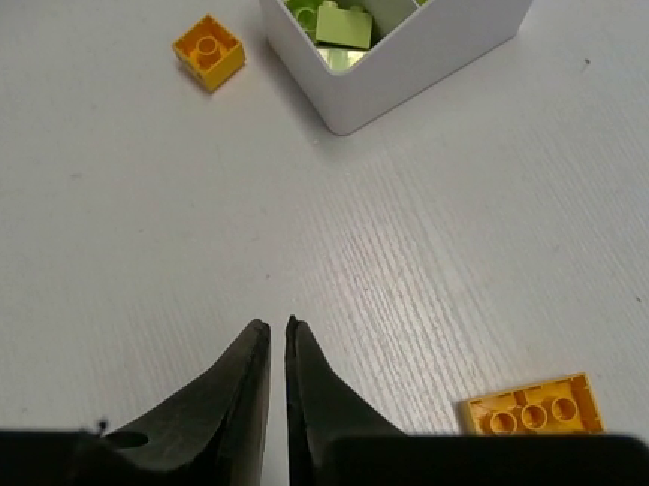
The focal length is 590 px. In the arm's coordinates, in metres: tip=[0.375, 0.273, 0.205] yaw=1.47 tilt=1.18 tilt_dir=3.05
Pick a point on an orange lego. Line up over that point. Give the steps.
Orange lego: pixel (560, 405)
Going straight down, the gripper lands at: (302, 394)
Offset right in the image ≈ 0.137 m
Offset up in the image ≈ -0.007 m
Image right, in the arm's axes = (cos(yaw), sin(yaw)) = (cos(1.47), sin(1.47)) = (0.101, 0.995)
Image up, in the arm's axes = (-sin(yaw), cos(yaw)) = (-0.995, 0.101)
Move = offset right × image right + offset up × image up = 0.137 × (0.101, 0.995) + (-0.007) × (-0.995, 0.101) = (0.021, 0.136) m
New position = tip + move = (0.375, 0.273) + (0.021, 0.136) = (0.396, 0.409) m
Distance to move = √(0.021² + 0.136²) = 0.138 m
Lined up before moving (within 0.02 m)? 0.138 ≥ 0.02, so no
